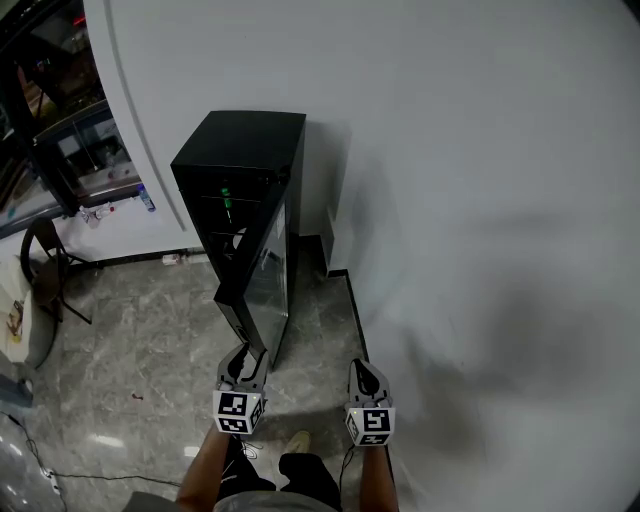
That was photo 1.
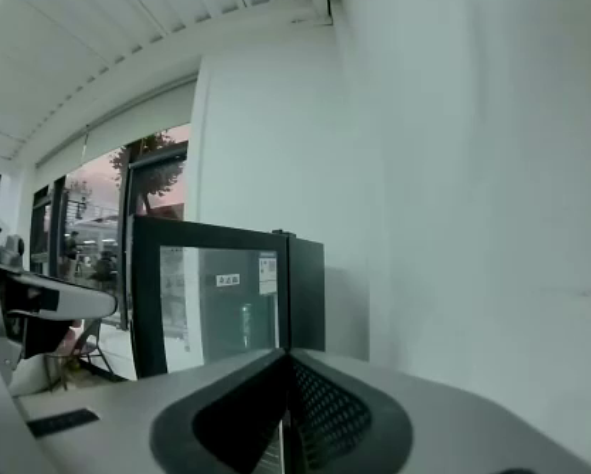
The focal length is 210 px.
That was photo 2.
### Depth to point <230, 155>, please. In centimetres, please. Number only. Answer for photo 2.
113.7

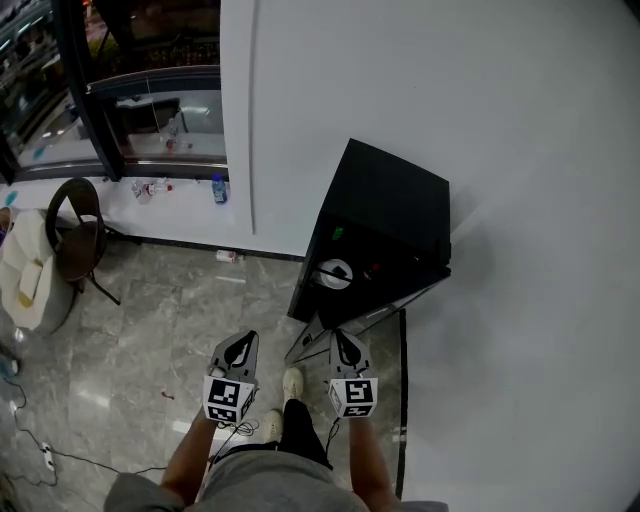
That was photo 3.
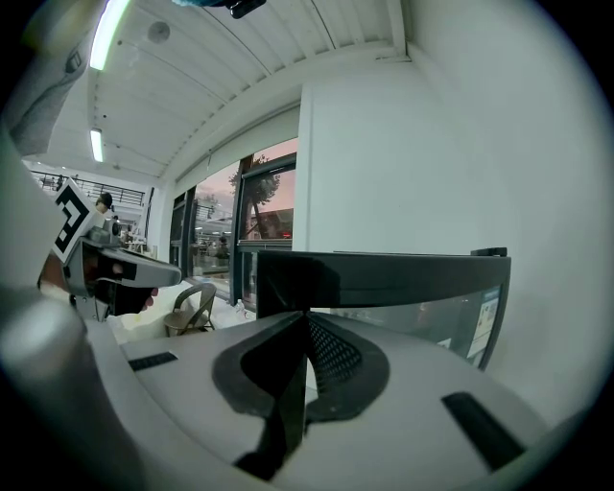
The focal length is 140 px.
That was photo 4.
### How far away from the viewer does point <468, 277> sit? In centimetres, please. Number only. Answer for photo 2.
32.6

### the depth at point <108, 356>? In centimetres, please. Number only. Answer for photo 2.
113.3

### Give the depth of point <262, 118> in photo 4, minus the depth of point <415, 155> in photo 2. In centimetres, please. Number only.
81.3

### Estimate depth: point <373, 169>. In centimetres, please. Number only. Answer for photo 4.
66.4

